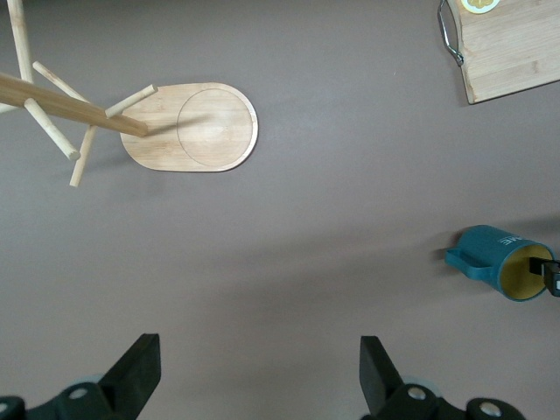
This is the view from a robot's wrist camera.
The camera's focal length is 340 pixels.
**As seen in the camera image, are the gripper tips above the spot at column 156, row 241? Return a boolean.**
False.

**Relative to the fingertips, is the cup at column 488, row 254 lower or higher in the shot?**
Higher.

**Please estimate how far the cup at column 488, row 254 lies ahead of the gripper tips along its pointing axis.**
0.284 m.

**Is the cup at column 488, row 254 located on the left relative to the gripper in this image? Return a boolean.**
False

